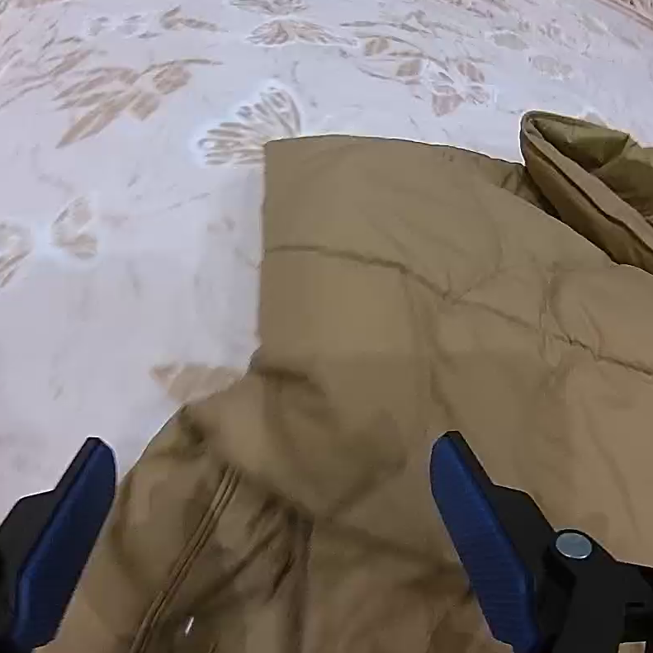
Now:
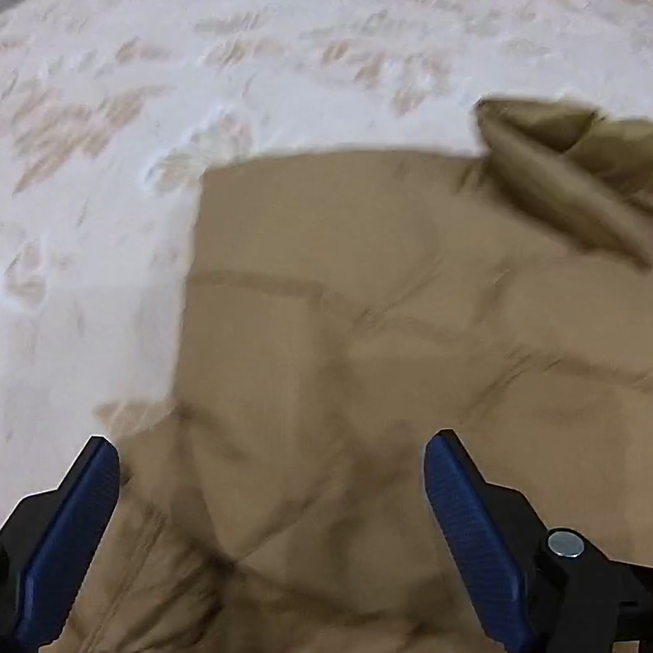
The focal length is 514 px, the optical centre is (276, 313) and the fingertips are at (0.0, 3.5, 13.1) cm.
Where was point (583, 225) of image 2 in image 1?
[615, 239]
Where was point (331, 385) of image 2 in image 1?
[423, 356]
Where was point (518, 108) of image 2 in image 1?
[558, 125]
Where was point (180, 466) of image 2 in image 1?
[268, 424]
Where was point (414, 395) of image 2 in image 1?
[492, 371]
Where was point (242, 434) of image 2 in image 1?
[338, 396]
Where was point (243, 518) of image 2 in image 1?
[333, 476]
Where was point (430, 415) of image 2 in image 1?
[506, 390]
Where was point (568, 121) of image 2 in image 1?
[602, 143]
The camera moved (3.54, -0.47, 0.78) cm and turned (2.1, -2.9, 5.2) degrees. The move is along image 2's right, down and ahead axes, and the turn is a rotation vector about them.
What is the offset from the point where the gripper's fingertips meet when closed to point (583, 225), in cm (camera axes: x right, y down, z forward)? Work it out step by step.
In image 1: (615, 239)
Lens distortion: too large to triangulate
Depth by eye: about 19.6 cm
Right of the camera: about 13.6 cm
Down from the camera: about -3.9 cm
Offset = (right, down, depth) - fingertips = (13.6, -3.9, 19.6) - (0.0, 3.5, 13.1) = (13.6, -7.4, 6.5) cm
If I closed now, would that point be between the fingertips? no
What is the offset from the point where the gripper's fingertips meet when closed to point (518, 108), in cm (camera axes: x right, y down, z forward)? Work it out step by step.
In image 1: (558, 125)
Lens distortion: too large to triangulate
Depth by eye: about 22.8 cm
Right of the camera: about 12.4 cm
Down from the camera: about -10.5 cm
Offset = (right, down, depth) - fingertips = (12.4, -10.5, 22.8) - (0.0, 3.5, 13.1) = (12.4, -14.0, 9.7) cm
If I closed now, would that point be between the fingertips? no
